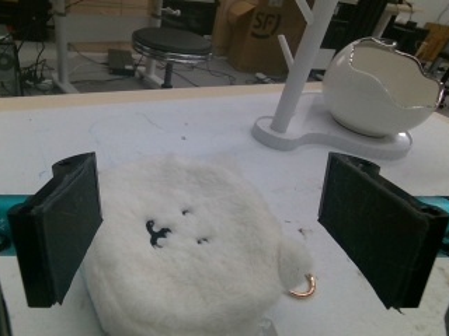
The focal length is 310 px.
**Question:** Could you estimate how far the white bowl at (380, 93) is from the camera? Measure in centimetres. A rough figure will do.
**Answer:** 34 cm

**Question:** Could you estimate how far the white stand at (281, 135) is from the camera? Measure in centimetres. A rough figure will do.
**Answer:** 36 cm

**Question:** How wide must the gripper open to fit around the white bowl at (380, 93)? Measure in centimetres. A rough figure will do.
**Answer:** 12 cm

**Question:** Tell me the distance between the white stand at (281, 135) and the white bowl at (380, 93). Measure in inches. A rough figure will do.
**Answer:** 5 in

